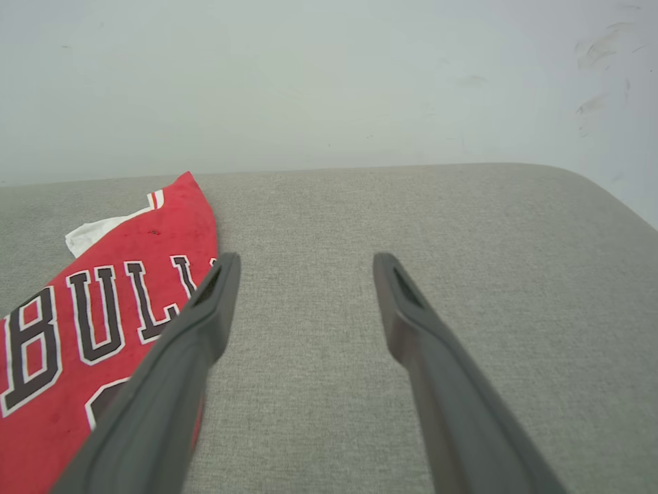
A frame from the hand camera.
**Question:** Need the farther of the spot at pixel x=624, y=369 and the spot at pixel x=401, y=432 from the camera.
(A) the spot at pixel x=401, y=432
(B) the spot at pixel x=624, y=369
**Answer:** B

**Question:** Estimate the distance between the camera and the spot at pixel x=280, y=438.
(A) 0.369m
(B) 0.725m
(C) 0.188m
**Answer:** C

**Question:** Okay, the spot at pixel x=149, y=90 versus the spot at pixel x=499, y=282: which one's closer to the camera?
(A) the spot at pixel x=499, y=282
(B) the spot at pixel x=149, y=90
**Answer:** A

